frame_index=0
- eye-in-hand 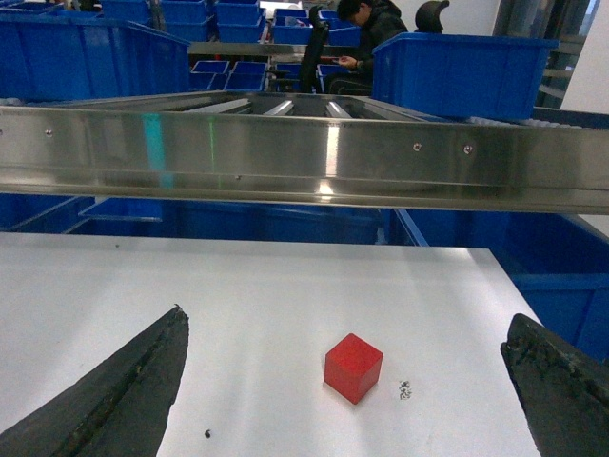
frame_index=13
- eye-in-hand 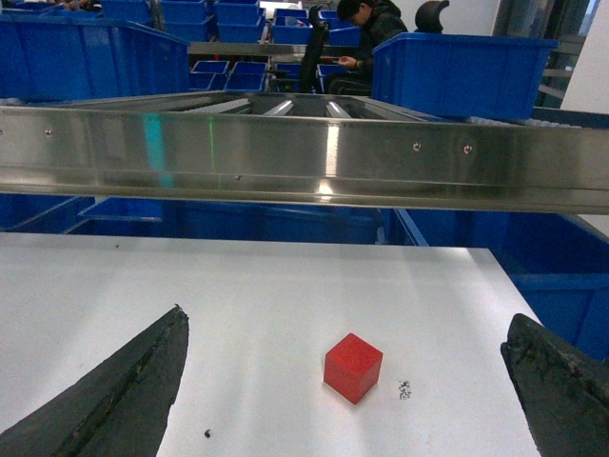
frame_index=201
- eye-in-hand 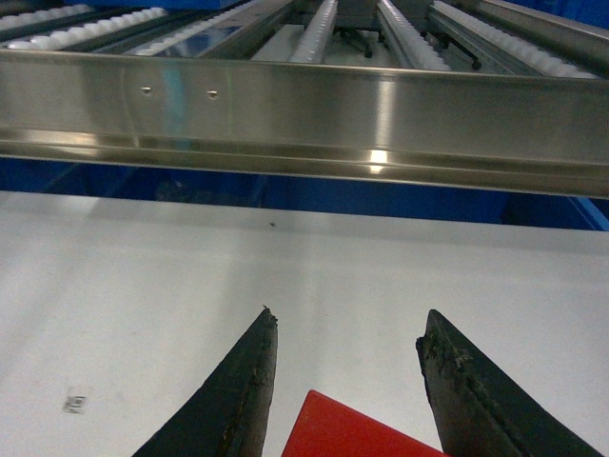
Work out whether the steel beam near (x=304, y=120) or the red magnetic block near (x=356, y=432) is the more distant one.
steel beam

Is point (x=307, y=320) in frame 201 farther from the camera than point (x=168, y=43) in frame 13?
no

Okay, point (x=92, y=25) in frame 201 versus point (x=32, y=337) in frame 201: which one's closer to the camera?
point (x=32, y=337) in frame 201

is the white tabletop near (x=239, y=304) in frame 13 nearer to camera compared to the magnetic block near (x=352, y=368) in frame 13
no

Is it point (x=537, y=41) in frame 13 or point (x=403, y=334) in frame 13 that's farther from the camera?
point (x=537, y=41) in frame 13

